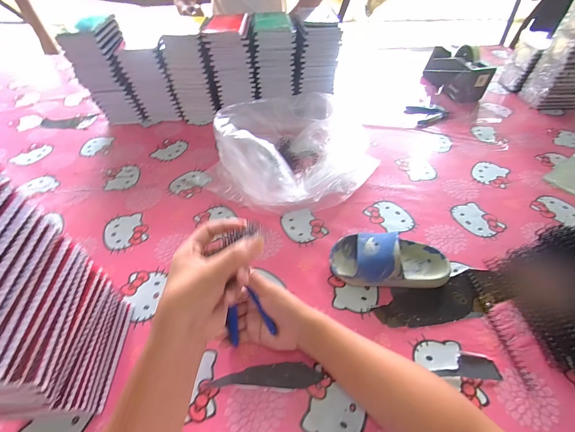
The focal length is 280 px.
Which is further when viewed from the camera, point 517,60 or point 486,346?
point 517,60

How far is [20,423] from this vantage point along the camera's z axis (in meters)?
0.314

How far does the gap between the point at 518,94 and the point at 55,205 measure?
1235mm

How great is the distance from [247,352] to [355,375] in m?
0.139

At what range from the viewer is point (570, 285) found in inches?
13.95

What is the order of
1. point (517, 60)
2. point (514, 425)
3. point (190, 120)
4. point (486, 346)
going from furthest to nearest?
point (517, 60), point (190, 120), point (486, 346), point (514, 425)

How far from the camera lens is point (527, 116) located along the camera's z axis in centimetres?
75.6

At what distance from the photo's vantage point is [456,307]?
39.3cm

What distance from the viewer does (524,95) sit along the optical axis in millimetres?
804

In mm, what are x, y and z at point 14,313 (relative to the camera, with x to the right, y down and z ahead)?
(-221, 79, 222)

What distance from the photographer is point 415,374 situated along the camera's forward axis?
0.286 m

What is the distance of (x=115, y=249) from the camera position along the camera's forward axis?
47.0 cm

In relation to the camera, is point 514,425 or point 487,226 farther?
point 487,226

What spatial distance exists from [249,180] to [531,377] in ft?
1.598

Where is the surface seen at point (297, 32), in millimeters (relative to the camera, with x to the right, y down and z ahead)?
(21, -397, 597)

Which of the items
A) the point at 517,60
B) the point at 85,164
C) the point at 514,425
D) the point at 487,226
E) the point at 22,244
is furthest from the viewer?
the point at 517,60

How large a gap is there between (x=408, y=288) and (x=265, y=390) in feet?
0.810

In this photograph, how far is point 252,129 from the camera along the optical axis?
1.949ft

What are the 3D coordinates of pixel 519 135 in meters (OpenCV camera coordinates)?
(0.577, -0.201, 0.686)

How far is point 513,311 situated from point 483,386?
0.420 ft

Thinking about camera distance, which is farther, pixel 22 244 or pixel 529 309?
pixel 529 309

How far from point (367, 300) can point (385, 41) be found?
1299 millimetres

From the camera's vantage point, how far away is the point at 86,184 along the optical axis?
58.3cm
